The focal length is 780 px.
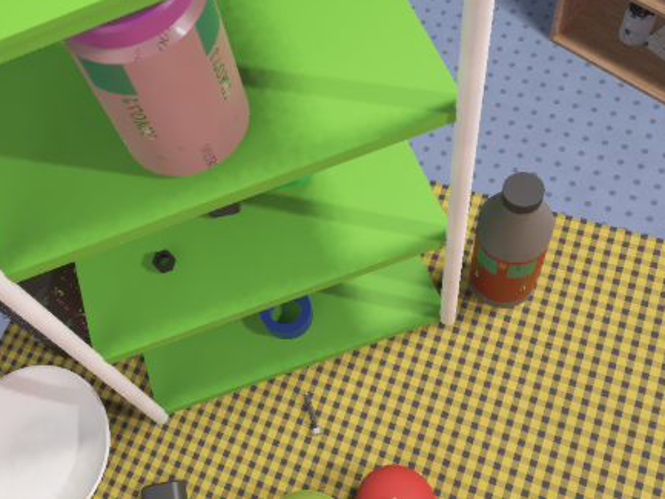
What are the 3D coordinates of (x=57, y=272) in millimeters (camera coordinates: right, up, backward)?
(-241, -21, -655)

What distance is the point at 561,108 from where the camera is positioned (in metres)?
1.853

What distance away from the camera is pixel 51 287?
0.655m

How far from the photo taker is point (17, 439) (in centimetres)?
74.6

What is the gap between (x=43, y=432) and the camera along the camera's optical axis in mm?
747

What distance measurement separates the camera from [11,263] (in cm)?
43.6

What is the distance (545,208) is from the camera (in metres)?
0.650

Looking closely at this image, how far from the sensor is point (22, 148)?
1.546 ft

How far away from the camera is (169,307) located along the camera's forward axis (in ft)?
1.968

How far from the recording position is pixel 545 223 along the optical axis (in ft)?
2.126
